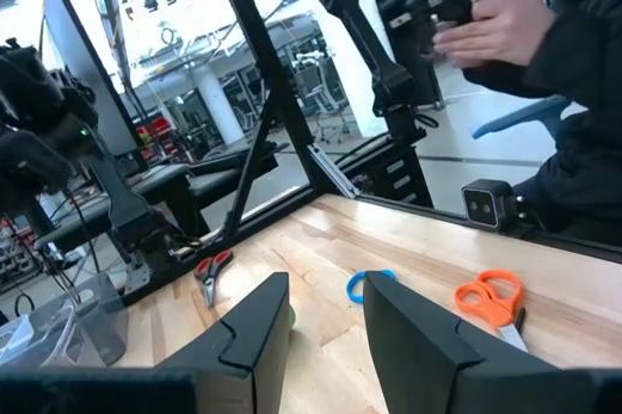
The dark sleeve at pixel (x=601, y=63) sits 42.8 cm from the gripper's fingertips.
